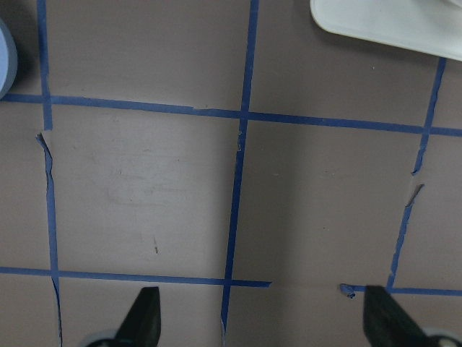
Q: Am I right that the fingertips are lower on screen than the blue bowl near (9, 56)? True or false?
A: True.
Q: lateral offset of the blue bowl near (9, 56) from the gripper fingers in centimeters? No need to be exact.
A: left by 25
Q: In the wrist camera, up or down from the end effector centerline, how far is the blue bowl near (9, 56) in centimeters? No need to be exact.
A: up by 16
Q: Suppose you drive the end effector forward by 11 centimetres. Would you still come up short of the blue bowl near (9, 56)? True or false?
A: True.
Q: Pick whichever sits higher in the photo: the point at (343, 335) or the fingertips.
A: The fingertips.
